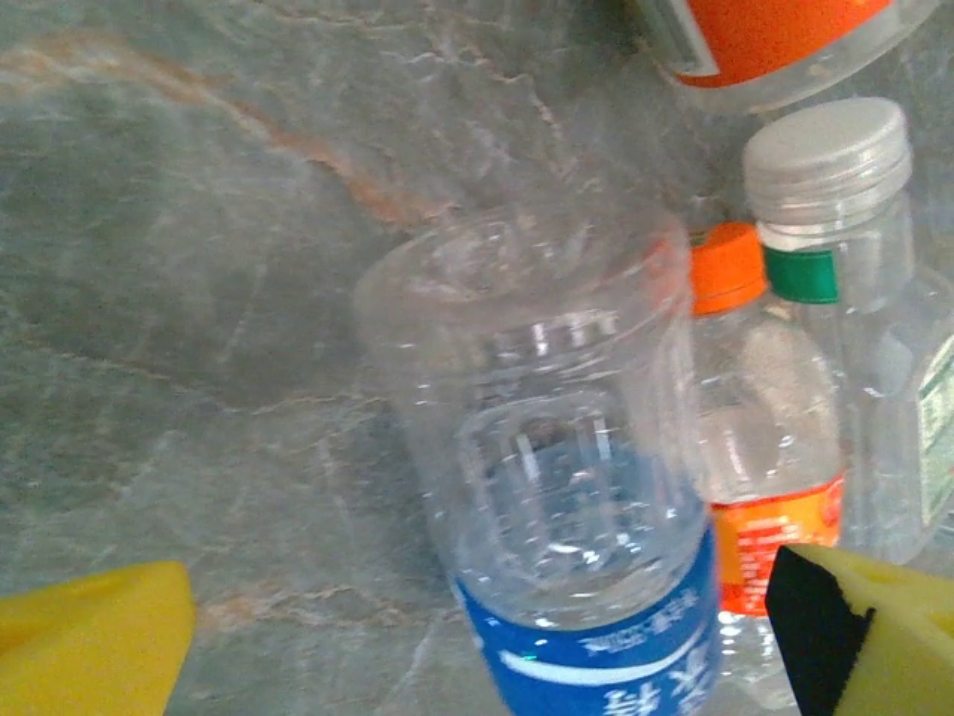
The blue-labelled bottle located at (525, 331): how far in front of the fingers, along the direction the hand points in centimetres? Number only.
1.6

lateral delta fingertips to the blue-labelled bottle located at (525, 331)
In centimetres, please. Number only. Count right as positive.
0.7

Up-down offset from the TCP line to the blue-labelled bottle located at (525, 331), per the wrist camera in centimetres? Number only. Use signs: + is down.
-3.5

